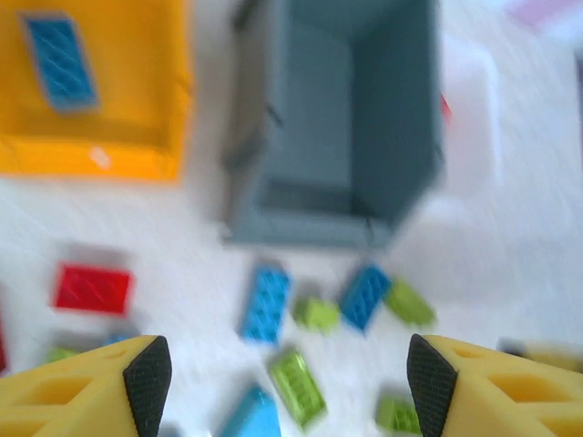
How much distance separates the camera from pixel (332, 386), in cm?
34.5 centimetres
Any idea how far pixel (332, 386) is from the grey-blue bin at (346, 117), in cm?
27.6 centimetres
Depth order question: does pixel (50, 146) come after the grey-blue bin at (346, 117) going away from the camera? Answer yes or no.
no
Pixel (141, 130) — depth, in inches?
11.6 inches
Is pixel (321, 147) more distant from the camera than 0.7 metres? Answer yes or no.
no
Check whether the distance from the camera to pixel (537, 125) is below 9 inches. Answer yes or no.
no
